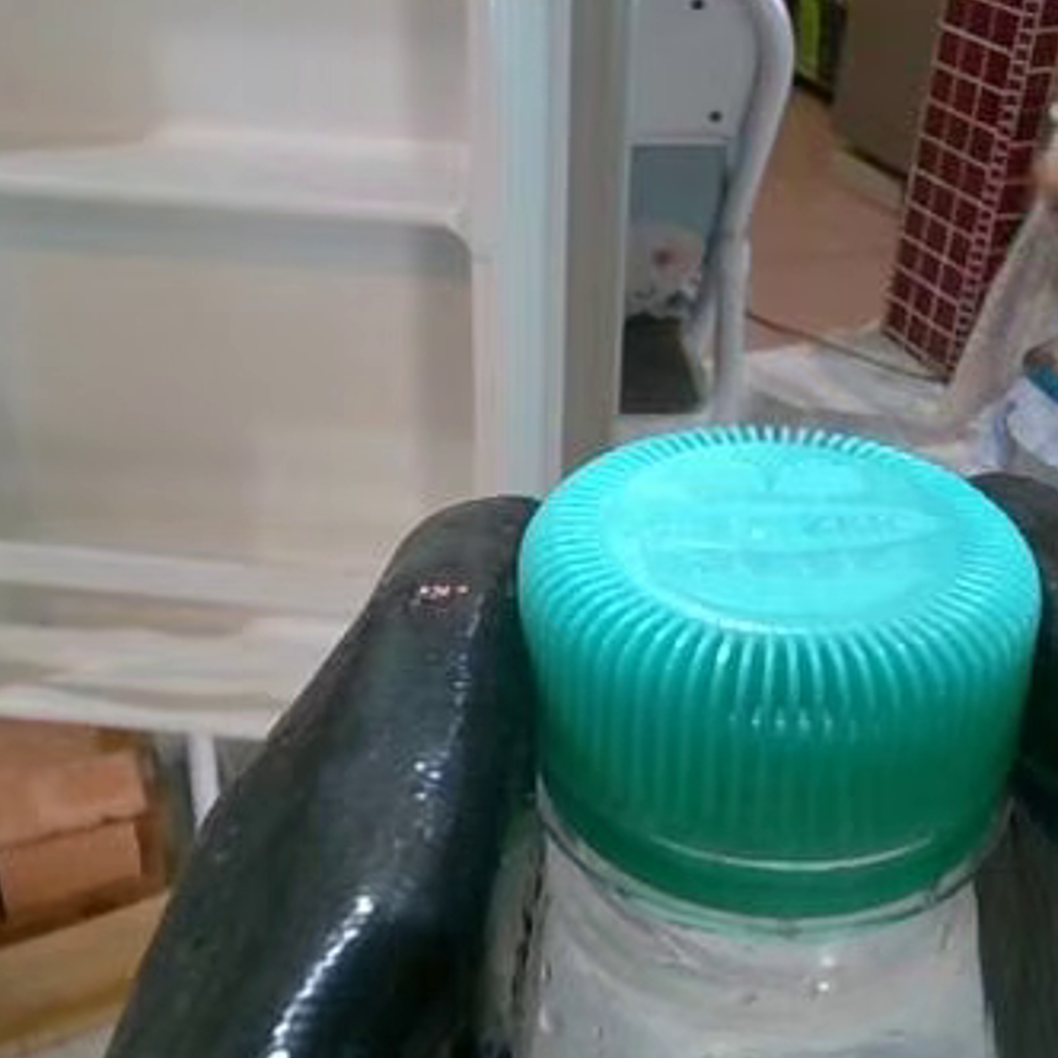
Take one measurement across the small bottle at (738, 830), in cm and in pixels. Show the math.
Real span ≈ 2.5 cm
Endpoints: (549, 830), (992, 830)
Apparent span = 992 − 549 = 443 px
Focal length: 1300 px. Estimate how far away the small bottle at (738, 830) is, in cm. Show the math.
Depth = focal length × real span / apparent span = 1300 × 2.5 / 443 = 7.3 cm
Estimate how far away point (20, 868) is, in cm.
88.5
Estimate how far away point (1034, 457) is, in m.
1.47
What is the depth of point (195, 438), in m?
0.75
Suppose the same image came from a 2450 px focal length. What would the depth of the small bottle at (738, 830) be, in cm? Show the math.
Depth = focal length × real span / apparent span = 2450 × 2.5 / 443 = 13.8 cm
